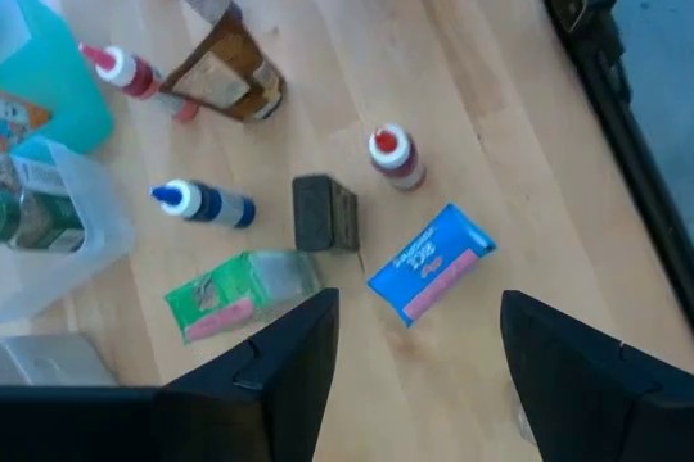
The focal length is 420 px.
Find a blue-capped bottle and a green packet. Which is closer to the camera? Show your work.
Blue-capped bottle: at (194, 200), depth ~ 32.6 cm
Green packet: at (249, 290), depth ~ 27.4 cm
Depths: 27.4 < 32.6
Answer: green packet
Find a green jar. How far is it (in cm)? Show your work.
Location: (30, 220)
Edge pixels: (23, 248), (28, 191)
Span in pixels = sqrt((28 - 23)**2 + (248 - 191)**2) = 57 px
Physical span ~ 5.1 cm
Depth = focal length * physical span / span in pixels = 420 * 5.1 / 57 = 37.6 cm
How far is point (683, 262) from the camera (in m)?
0.33
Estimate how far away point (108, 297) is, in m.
0.44
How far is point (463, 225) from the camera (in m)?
0.24
